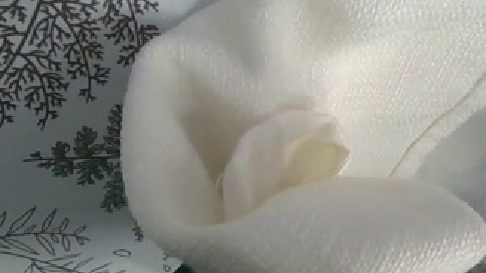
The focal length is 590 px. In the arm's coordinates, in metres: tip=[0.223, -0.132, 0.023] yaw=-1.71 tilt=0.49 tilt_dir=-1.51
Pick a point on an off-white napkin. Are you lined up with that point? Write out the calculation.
Off-white napkin: pixel (287, 114)
Going straight down, the gripper lands at: (235, 213)
Gap right in the image ~ 0.007 m
Gap up in the image ~ 0.040 m
Image right, in the arm's axes = (cos(yaw), sin(yaw)) = (cos(-1.71), sin(-1.71)) = (-0.139, -0.990)
Image up, in the arm's axes = (-sin(yaw), cos(yaw)) = (0.990, -0.139)
Move = gap right * image right + gap up * image up = 0.007 * (-0.139, -0.990) + 0.040 * (0.990, -0.139) = (0.039, -0.012) m
Target = tip + move = (0.223, -0.132) + (0.039, -0.012) = (0.262, -0.144) m
Length of the move = sqrt(0.039**2 + (-0.012)**2) = 0.041 m
Lined up (within 0.02 m)? 0.041 >= 0.02, so no
